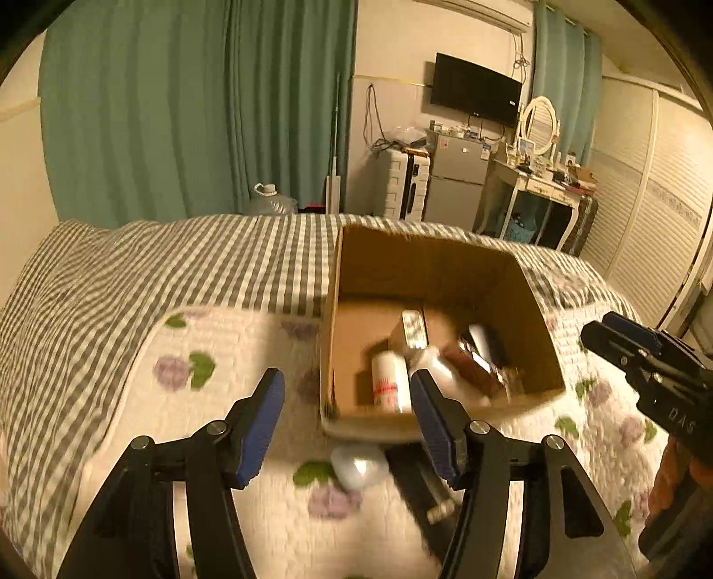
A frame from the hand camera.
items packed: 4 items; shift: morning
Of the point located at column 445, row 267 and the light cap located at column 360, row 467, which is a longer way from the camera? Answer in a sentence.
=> It would be the point located at column 445, row 267.
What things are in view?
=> Box, bed, curtains, TV, fridge, suitcase, dressing table, mirror, grippers, white bottle
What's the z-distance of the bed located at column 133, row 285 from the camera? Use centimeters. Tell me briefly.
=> Approximately 31.6 centimeters.
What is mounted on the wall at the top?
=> A black flat-screen TV
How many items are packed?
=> 4 items have been packed.
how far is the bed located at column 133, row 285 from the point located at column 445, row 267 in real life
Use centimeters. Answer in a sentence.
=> It comes to 43.6 centimeters.
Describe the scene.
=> An open box holding several small items sits on a bed with checked and floral bedding. Black gripper jaws reach in from the bottom, and another black gripper is held by a hand at the right. Behind the bed are green curtains, a wall-mounted screen, a small fridge and a dressing table.
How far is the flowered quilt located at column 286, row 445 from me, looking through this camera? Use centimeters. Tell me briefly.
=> 23.2 centimeters, roughly.
